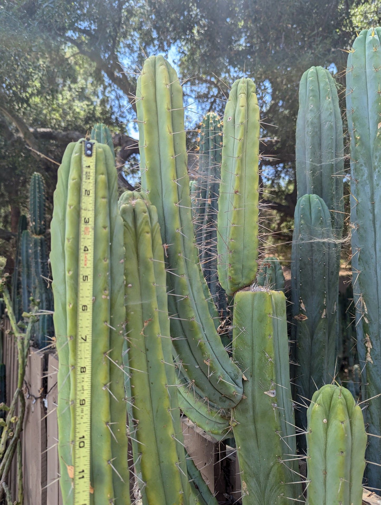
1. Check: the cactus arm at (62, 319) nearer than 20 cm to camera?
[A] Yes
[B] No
[B] No
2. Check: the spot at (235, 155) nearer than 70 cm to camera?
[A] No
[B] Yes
[B] Yes
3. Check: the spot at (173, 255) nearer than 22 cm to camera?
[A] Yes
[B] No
[B] No
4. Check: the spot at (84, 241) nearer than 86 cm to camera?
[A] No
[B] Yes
[B] Yes
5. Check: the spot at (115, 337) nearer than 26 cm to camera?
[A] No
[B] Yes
[A] No
